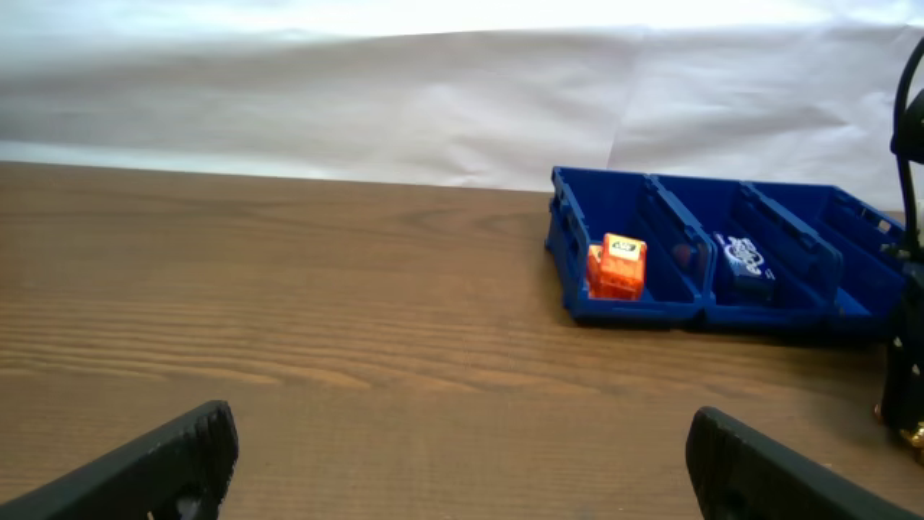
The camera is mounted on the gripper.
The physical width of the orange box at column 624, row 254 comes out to 4 cm.
